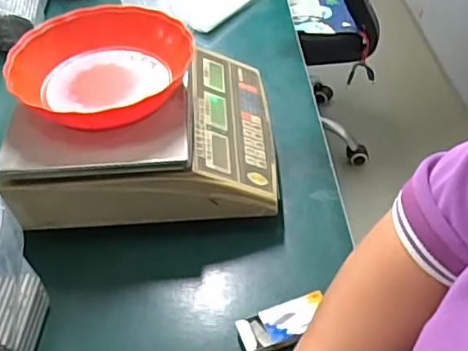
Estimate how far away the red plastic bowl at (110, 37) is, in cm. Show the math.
Edge pixels: (4, 83), (194, 51)
True span ≈ 22.1 cm
Span in the image = √((194 − 4)² + (83 − 51)²) = 193 px
Focal length ≈ 590 px
Depth = focal length × true span ÷ span in the image = 590 × 22.1 ÷ 193 = 67.6 cm
